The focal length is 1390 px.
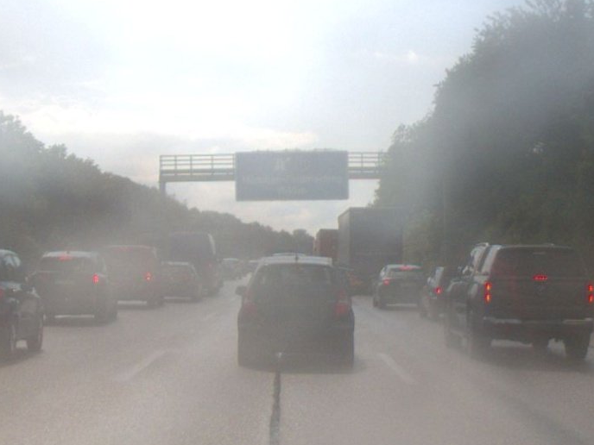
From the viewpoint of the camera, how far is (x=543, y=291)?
21.3 meters

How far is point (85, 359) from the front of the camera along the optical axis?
70.8 feet

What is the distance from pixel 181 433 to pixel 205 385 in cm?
488

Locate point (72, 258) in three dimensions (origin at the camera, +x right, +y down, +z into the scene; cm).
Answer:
(-536, 82, 3330)

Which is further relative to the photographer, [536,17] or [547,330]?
[536,17]

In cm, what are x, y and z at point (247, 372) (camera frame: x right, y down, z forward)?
(-71, 206, 1998)

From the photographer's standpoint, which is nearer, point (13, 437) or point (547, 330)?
point (13, 437)

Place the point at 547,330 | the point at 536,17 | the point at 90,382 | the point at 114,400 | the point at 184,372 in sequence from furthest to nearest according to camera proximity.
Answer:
the point at 536,17 → the point at 547,330 → the point at 184,372 → the point at 90,382 → the point at 114,400

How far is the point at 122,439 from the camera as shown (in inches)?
481

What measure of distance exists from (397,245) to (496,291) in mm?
44579

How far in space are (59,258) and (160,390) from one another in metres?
17.0

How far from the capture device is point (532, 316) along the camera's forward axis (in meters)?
21.4

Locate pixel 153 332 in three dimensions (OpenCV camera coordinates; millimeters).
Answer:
(-3057, 2243, 29736)

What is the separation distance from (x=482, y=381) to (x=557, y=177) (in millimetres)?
54128

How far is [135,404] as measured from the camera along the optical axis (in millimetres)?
14810

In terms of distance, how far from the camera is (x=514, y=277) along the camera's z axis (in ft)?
70.2

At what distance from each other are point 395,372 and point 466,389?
109 inches

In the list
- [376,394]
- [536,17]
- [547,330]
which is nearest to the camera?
[376,394]

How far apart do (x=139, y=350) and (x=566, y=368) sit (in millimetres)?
7404

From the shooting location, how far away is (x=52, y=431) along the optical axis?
498 inches

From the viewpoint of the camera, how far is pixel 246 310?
20.1 metres

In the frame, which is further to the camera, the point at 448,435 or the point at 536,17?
the point at 536,17

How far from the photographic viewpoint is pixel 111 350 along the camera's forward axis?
23881mm
